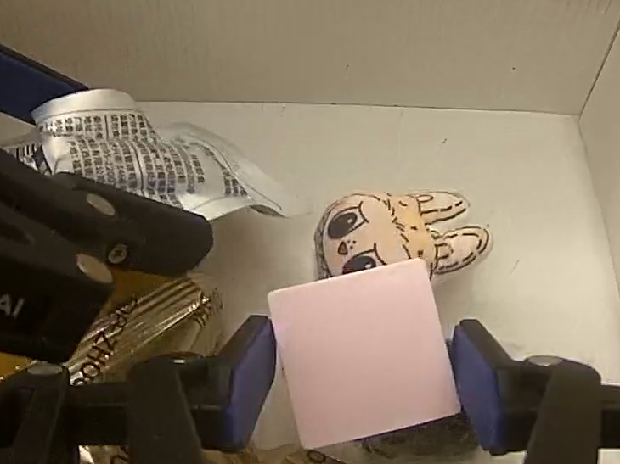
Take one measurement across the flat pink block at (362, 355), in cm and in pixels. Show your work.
True size ≈ 3.6 cm
Edges: (345, 275), (380, 434)
Size in pixels = sqrt((380 - 345)^2 + (434 - 275)^2) = 163 px
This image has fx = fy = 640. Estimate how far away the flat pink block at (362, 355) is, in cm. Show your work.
Distance from the camera = focal length * true size / size in pixels = 640 * 3.6 / 163 = 14.1 cm
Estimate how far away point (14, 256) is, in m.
0.085
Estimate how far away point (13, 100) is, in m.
0.170
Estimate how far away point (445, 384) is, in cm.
13.0
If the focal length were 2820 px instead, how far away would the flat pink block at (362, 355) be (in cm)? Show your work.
Distance from the camera = focal length * true size / size in pixels = 2820 * 3.6 / 163 = 62.3 cm
